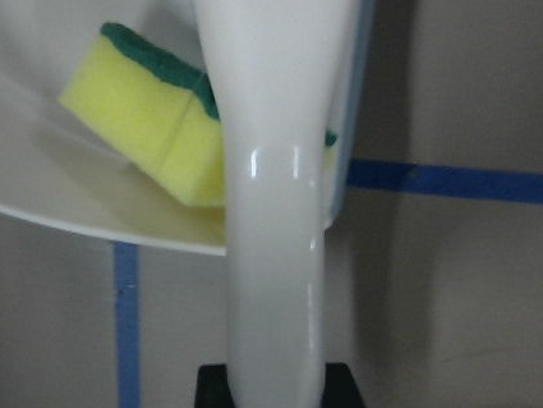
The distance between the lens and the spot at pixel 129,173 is 191 mm.
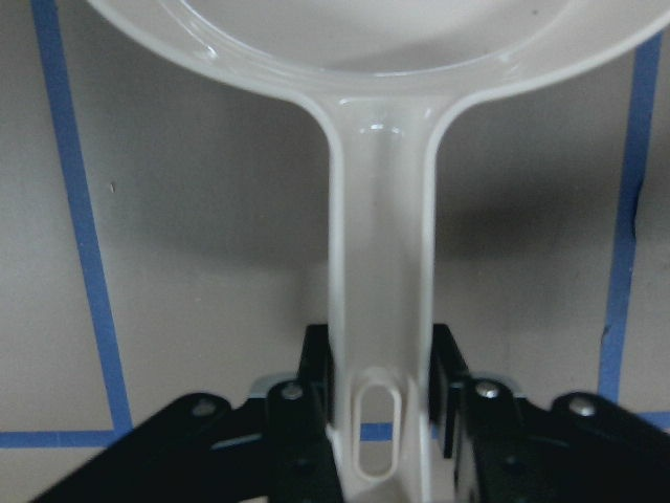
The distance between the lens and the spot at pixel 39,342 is 226 mm.
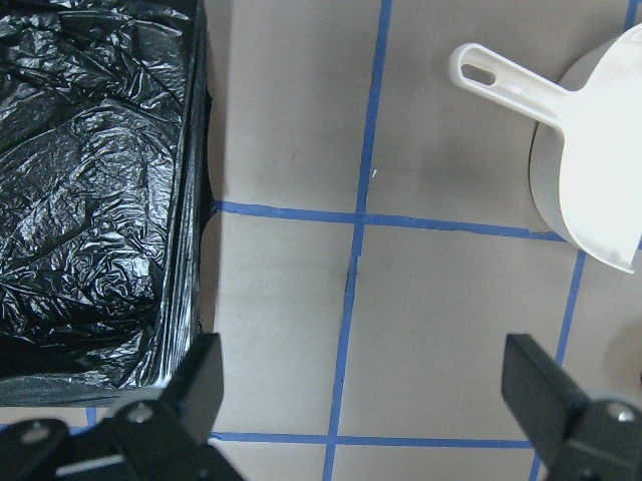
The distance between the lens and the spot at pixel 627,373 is 505 mm.
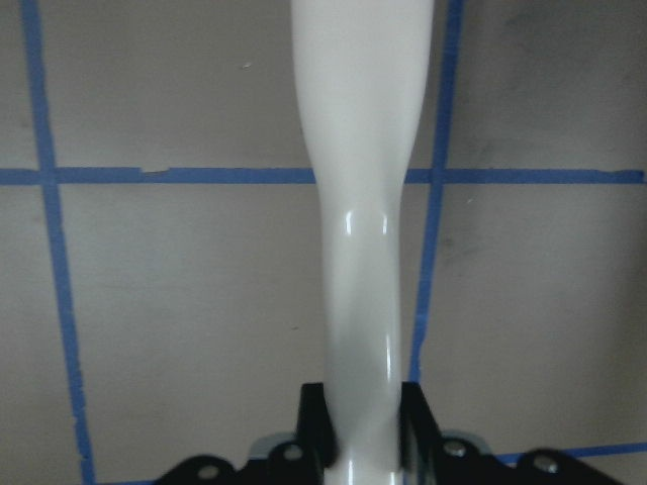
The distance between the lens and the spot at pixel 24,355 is 314 mm.
